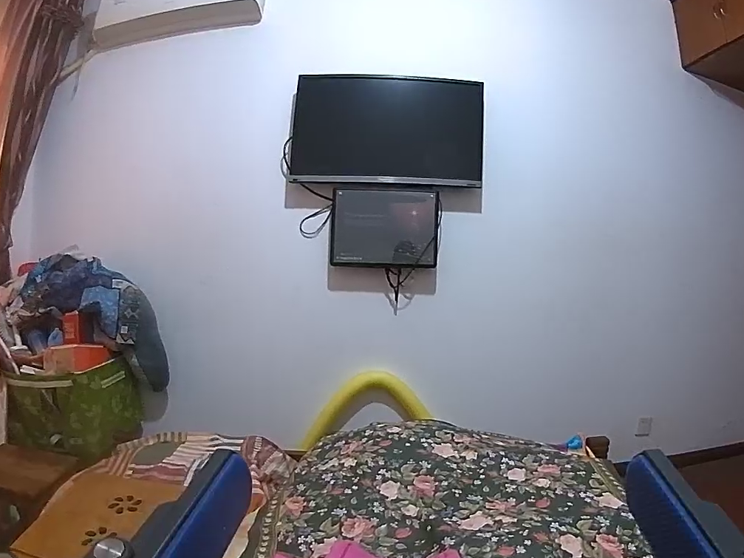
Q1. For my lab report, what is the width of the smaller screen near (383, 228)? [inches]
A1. approx. 15.4 in

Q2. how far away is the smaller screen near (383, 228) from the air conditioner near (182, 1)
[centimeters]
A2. approx. 136.8 cm

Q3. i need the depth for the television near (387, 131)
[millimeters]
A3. approx. 1580 mm

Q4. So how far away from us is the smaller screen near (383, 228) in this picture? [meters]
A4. approx. 1.630 m

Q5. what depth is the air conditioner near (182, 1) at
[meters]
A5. approx. 1.312 m

